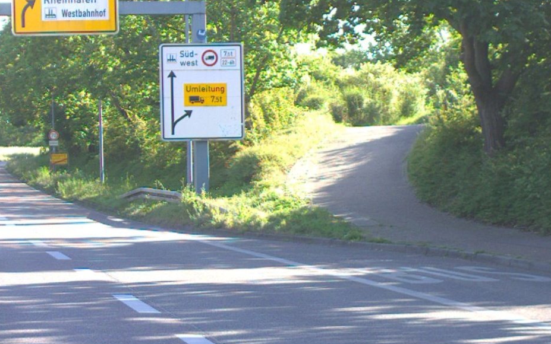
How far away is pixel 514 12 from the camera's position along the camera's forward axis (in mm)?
37810

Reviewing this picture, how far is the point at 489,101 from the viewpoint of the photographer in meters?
52.7

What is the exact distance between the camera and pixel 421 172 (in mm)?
50868

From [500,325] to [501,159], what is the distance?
26.2 metres

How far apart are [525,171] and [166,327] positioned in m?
23.9

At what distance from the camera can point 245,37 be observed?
58451 millimetres

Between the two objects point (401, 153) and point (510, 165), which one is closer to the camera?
point (510, 165)

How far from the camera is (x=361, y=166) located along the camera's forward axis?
52.7 m

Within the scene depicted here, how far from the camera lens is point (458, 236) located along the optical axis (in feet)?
124

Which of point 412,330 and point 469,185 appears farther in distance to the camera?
point 469,185

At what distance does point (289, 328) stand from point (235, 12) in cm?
4646

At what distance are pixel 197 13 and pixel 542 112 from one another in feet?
87.7

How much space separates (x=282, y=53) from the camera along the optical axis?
6579 cm

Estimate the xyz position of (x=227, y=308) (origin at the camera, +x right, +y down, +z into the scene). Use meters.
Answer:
(-0.50, 1.43, 21.39)

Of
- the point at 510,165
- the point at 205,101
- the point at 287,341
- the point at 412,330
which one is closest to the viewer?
the point at 287,341

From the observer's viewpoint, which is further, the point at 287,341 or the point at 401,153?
the point at 401,153

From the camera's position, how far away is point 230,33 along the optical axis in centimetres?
6353

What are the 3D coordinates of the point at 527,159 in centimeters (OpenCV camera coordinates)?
(515, -26, 4207)

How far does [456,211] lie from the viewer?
143 feet

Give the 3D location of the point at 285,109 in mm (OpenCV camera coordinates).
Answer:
(309, -2052, 67120)

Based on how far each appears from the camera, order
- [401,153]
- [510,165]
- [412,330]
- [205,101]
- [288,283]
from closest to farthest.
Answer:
[412,330] < [288,283] < [510,165] < [401,153] < [205,101]

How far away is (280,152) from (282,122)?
38.4 feet

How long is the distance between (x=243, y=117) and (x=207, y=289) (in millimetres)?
34079
